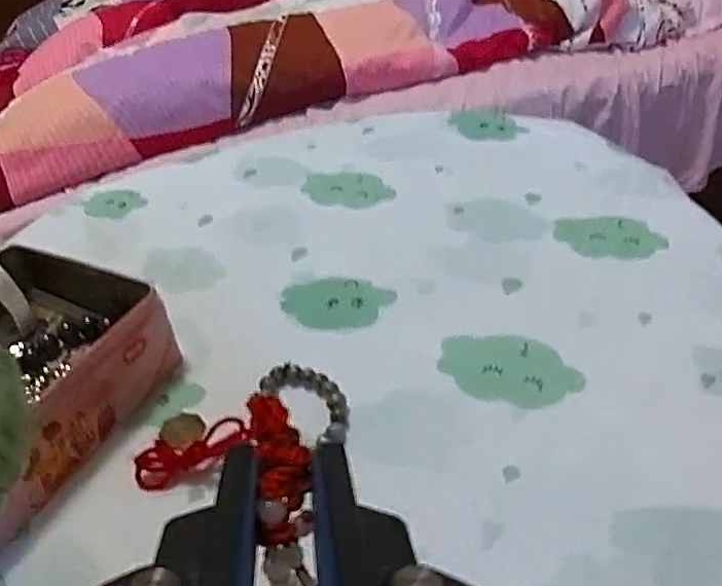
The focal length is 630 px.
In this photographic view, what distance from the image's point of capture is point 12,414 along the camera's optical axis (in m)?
0.143

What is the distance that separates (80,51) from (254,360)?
99.0cm

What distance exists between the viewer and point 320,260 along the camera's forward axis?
0.386m

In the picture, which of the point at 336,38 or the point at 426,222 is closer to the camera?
the point at 426,222

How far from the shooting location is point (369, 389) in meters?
0.300

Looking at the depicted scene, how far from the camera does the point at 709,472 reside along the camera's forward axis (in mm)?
226

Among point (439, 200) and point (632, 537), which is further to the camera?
point (439, 200)

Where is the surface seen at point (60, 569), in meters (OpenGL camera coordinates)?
(-0.126, -0.120, -0.230)

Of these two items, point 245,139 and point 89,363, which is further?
point 245,139

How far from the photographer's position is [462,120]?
494 millimetres

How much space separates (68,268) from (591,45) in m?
1.060

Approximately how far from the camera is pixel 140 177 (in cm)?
51.0

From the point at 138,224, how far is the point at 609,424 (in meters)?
0.352

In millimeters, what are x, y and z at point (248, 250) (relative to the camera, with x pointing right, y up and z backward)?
(-73, 28, -407)

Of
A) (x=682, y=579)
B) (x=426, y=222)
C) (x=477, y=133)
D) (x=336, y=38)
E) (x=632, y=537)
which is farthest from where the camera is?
(x=336, y=38)

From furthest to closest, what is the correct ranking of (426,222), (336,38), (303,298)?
(336,38) > (426,222) > (303,298)

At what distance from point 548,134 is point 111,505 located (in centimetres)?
39.8

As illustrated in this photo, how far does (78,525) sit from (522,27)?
1096mm

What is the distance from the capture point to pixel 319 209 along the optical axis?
432 millimetres

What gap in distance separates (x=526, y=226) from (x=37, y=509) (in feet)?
1.033

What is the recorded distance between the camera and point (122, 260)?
1.374ft

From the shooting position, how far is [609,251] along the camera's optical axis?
0.348 meters

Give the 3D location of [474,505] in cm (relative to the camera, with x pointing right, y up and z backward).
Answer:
(4.7, -8.4, -24.1)
